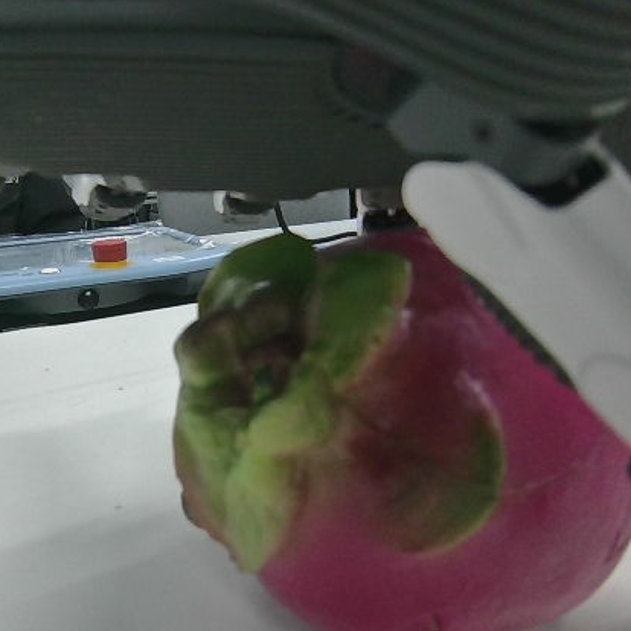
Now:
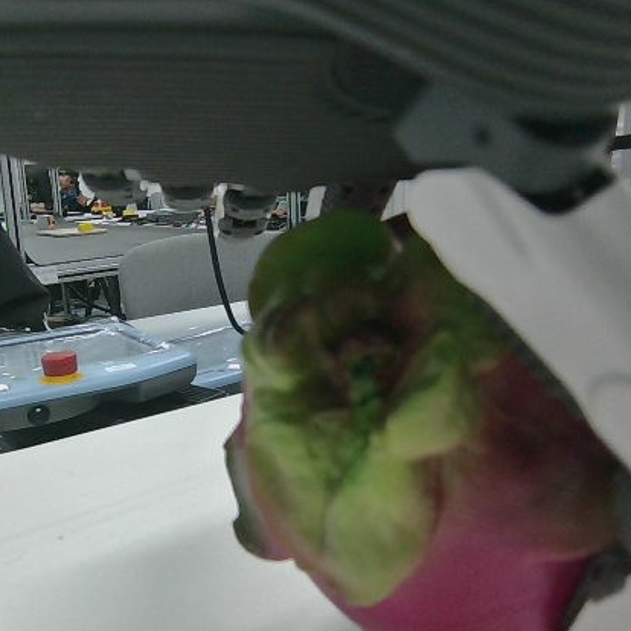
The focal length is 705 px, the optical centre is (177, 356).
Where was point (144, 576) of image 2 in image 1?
hidden
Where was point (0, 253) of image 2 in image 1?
hidden
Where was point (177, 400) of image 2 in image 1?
hidden
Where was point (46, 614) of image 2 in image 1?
[112, 443]
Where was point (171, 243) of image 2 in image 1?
hidden
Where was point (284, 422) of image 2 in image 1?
moved
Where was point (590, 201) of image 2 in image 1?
on the gripper
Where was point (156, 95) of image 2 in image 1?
on the gripper
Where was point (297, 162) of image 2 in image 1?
on the gripper
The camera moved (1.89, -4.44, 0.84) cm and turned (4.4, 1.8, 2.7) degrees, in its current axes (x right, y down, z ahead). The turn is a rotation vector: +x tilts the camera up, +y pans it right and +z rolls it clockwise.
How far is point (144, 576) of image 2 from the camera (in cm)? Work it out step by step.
Same point in image 1: hidden, so can't triangulate
Depth by eye ~ 31.5 cm
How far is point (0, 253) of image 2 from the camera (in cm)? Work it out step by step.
Same point in image 1: hidden, so can't triangulate
Depth by eye ~ 130.9 cm
